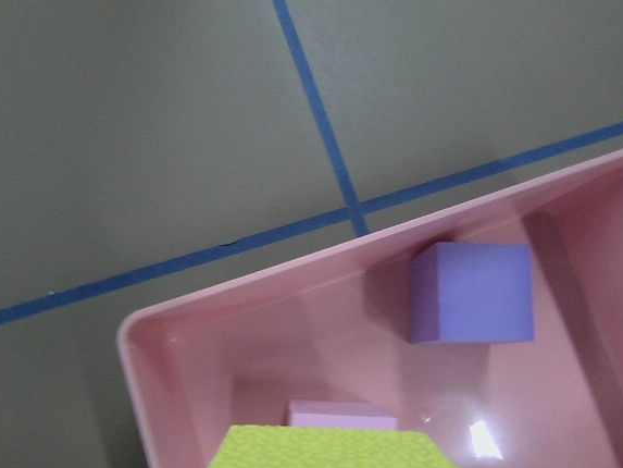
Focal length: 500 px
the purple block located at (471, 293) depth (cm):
31.3
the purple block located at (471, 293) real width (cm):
8.0
